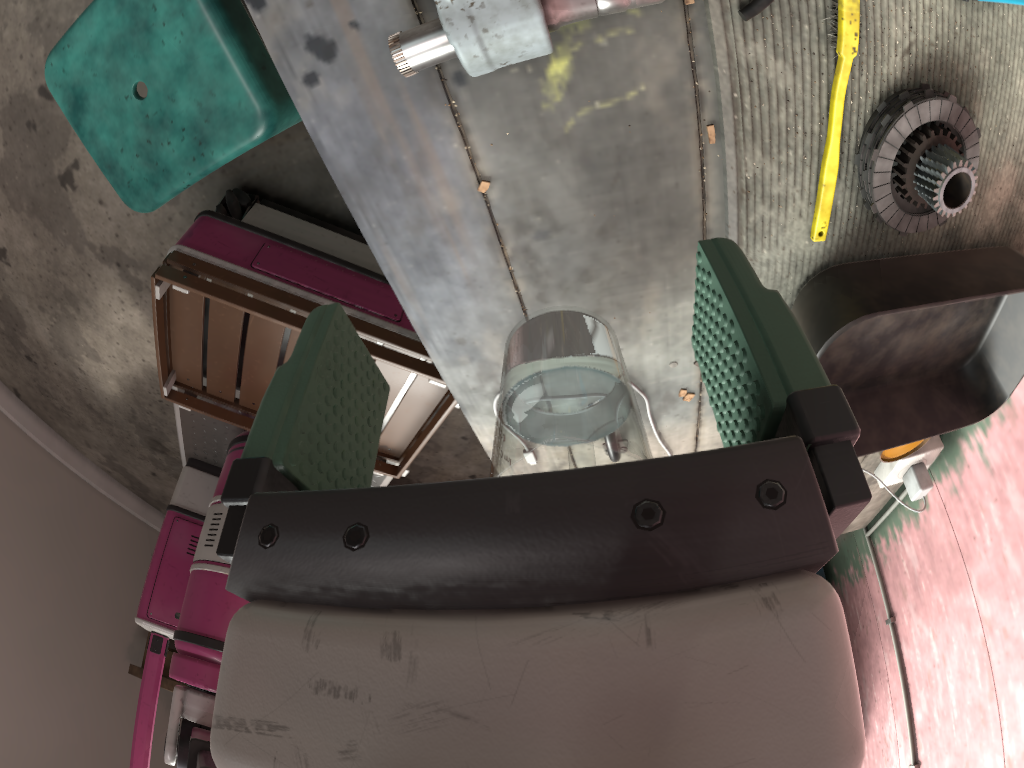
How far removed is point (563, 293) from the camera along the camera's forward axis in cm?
33.2

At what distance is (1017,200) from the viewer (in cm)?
21.6

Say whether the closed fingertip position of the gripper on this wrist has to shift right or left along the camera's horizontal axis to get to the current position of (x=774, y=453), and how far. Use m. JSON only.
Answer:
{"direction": "right", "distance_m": 0.035}

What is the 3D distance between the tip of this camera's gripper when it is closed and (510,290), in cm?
20.6

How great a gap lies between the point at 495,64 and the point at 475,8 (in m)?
0.03

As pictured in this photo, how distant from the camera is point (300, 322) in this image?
0.62 metres

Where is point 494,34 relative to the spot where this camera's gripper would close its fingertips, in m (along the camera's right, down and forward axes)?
(-0.011, -0.129, 0.033)

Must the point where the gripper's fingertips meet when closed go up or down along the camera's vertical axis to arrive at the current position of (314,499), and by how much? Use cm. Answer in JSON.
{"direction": "down", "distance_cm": 3.7}

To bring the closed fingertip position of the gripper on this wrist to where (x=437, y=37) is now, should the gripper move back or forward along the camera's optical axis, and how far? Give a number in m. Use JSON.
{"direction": "forward", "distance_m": 0.042}

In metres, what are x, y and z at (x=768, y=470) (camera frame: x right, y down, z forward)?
(0.036, 0.012, 0.060)

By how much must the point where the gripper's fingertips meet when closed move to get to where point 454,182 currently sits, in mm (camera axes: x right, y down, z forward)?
(-37, -103, 136)

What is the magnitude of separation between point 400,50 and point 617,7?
0.326ft

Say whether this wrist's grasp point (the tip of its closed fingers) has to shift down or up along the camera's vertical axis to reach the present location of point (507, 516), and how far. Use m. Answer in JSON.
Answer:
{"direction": "down", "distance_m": 0.036}

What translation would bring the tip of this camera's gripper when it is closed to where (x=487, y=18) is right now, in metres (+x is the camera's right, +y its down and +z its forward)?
(-0.013, -0.134, 0.027)

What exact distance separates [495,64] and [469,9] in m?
0.03

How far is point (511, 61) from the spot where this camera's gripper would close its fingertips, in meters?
0.14

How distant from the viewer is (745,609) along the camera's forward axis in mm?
49

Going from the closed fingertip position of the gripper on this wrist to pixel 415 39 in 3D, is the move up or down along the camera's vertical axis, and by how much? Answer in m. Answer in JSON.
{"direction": "up", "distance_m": 0.138}

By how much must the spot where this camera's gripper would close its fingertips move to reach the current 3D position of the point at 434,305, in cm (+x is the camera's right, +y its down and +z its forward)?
(-5.9, -4.0, 21.0)

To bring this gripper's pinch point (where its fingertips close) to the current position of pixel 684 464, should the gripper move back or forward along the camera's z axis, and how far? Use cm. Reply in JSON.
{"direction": "back", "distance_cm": 6.6}
